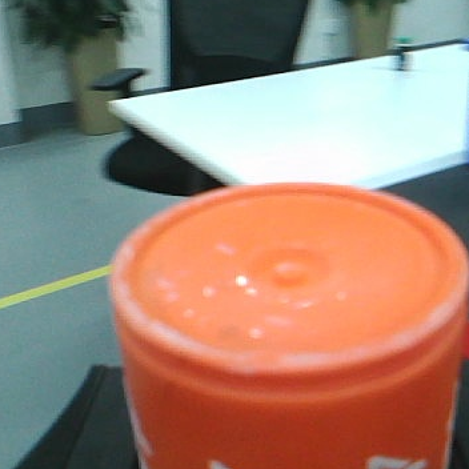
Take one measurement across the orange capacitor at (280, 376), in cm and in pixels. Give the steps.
Physical size ≈ 4.1 cm
Edge pixels: (123, 376), (460, 376)
Size in pixels = 460 - 123 = 337 px
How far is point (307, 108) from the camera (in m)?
1.290
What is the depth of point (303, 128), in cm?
117.9
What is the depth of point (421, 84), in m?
1.436
